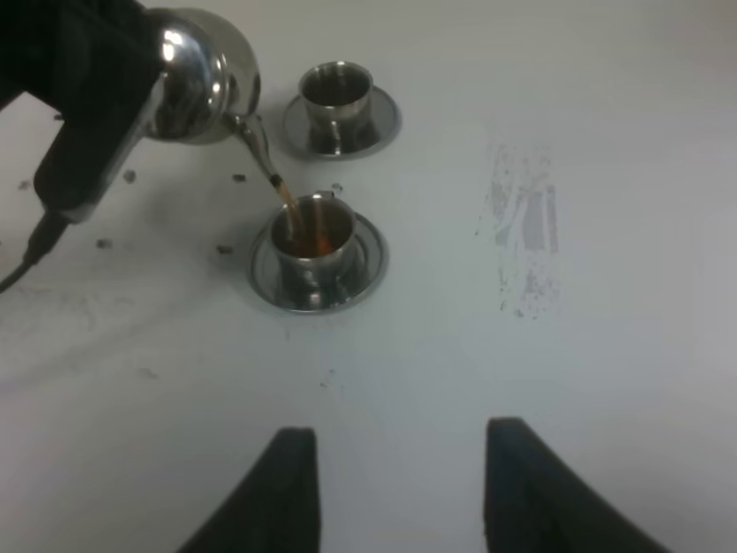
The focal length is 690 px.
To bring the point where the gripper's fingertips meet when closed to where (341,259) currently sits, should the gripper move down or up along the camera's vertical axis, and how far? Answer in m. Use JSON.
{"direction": "up", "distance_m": 0.044}

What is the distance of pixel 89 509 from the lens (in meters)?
0.095

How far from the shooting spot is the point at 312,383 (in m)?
0.419

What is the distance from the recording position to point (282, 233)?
1.490ft

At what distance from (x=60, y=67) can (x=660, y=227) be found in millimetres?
383

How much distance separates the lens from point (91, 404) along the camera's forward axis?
1.383 ft

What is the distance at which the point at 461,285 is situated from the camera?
18.08 inches

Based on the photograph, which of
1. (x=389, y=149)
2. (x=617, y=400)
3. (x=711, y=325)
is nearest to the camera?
(x=617, y=400)

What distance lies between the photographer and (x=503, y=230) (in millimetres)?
487

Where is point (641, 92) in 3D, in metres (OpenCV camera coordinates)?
(0.225, -0.154, 0.572)

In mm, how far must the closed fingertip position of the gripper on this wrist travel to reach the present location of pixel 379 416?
286

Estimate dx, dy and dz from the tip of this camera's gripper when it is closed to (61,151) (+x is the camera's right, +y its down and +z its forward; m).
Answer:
(-0.129, -0.084, 0.167)

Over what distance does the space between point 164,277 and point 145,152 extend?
0.453ft

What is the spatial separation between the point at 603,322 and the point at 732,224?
127 mm

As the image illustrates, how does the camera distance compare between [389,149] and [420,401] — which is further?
[389,149]

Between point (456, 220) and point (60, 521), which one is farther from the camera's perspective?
point (456, 220)

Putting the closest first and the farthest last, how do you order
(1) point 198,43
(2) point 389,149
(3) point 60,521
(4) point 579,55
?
1. (3) point 60,521
2. (1) point 198,43
3. (2) point 389,149
4. (4) point 579,55

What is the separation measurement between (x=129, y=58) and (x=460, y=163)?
0.307m

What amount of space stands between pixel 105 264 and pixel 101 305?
0.037m

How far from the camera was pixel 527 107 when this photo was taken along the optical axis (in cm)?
57.1

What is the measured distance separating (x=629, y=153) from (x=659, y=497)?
1.500ft

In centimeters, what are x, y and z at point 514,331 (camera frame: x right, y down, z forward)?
(9.3, 3.1, 43.3)

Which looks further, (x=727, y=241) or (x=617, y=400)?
(x=727, y=241)

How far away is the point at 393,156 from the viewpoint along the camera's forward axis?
21.49 inches

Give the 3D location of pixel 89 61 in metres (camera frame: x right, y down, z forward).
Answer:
(-0.109, -0.086, 0.276)

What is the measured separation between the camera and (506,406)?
1.315 ft

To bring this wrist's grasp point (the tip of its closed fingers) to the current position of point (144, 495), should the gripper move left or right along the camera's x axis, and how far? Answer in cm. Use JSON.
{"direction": "left", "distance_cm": 4.1}
